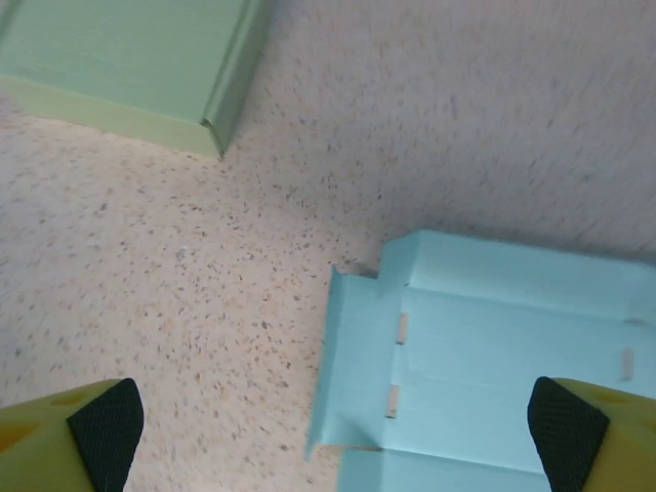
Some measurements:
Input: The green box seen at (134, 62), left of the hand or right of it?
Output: Left.
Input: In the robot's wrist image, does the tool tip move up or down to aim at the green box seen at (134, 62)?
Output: Up.
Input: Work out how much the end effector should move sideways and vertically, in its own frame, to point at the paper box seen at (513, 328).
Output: Right 4.6 in / down 3.4 in.
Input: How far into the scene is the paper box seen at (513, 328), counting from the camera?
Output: 10.2 in.
